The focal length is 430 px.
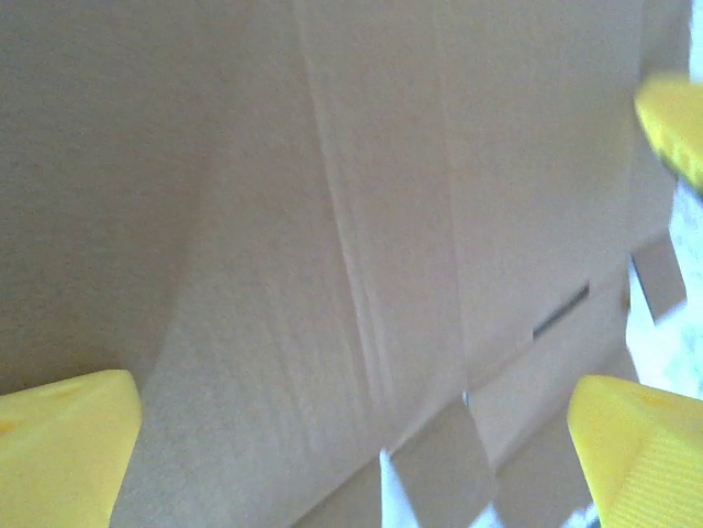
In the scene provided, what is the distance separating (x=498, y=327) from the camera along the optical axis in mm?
199

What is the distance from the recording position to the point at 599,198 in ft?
0.753

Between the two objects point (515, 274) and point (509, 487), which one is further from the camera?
point (509, 487)

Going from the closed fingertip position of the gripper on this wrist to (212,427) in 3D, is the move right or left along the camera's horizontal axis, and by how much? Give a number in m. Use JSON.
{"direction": "left", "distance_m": 0.038}

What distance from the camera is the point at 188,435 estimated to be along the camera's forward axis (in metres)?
0.111

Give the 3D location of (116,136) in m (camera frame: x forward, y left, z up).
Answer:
(0.085, 0.046, 0.025)

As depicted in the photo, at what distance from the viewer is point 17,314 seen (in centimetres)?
8.2

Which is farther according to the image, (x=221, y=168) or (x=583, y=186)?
(x=583, y=186)

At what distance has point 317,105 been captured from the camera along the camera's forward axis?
4.44 inches

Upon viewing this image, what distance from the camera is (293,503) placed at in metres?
0.143

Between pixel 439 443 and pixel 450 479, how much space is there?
0.024 meters

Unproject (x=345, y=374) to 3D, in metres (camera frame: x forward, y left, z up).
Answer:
(0.145, 0.002, -0.038)

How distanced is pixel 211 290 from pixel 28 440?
0.160 feet

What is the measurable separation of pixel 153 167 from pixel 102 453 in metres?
0.058

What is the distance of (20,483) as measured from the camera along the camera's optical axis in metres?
0.063

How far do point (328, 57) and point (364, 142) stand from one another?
25 mm

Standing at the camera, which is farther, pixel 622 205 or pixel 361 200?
pixel 622 205

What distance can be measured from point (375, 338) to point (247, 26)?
0.332 ft

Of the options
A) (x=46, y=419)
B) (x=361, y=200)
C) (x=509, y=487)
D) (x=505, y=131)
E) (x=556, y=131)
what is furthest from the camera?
(x=509, y=487)

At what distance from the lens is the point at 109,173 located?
85 mm

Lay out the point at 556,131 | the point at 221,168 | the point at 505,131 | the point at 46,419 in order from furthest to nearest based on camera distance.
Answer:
1. the point at 556,131
2. the point at 505,131
3. the point at 221,168
4. the point at 46,419

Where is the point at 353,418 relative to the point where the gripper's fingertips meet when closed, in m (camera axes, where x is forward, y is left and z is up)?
(0.057, 0.000, -0.026)

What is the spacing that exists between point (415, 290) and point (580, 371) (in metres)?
0.175

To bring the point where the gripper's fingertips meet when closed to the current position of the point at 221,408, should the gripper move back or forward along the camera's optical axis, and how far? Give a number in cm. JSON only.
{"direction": "forward", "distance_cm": 2.1}

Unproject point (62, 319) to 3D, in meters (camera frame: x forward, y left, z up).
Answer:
(0.087, 0.059, -0.012)

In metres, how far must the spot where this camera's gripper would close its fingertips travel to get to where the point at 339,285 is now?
0.045

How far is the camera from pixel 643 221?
274mm
